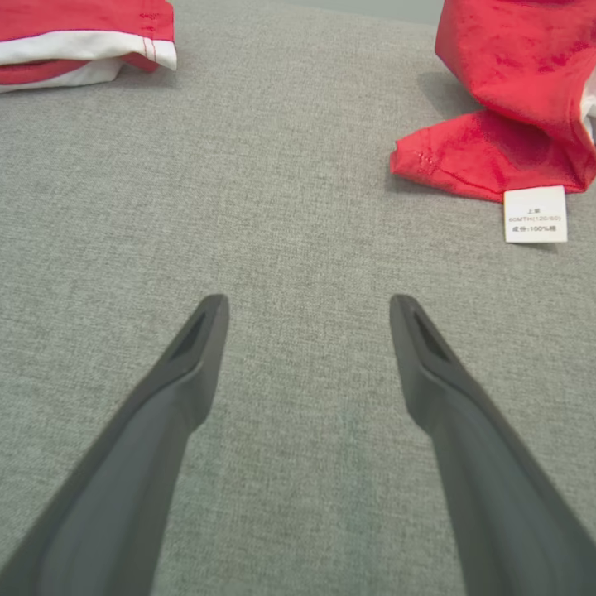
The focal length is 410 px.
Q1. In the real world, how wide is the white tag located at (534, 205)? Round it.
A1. Approx. 3 cm.

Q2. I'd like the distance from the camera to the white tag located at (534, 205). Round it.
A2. Approx. 18 cm.

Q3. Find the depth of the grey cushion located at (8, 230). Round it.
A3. Approx. 16 cm.

